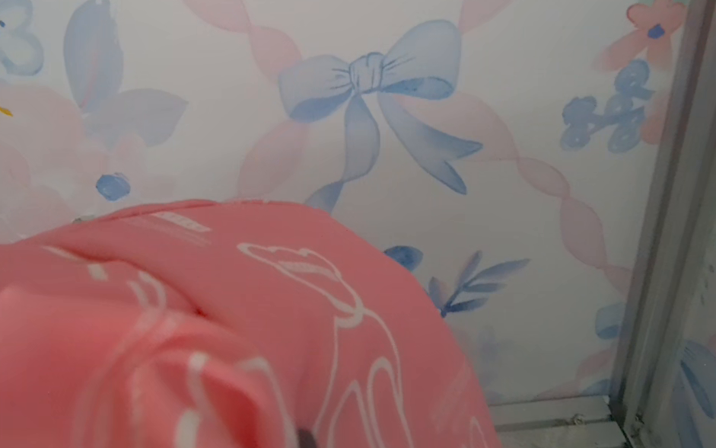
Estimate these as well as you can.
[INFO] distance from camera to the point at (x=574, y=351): 61 centimeters
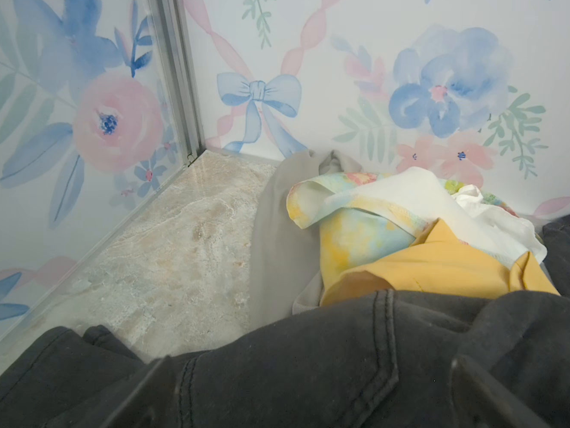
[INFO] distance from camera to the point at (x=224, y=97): 49 centimeters
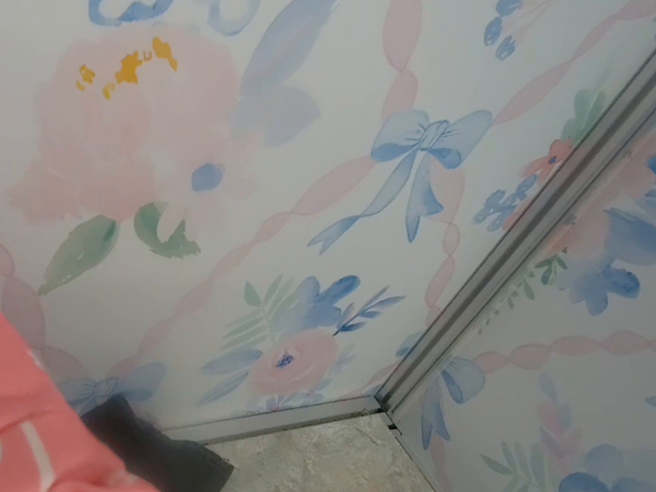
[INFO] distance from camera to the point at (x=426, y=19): 52 centimeters
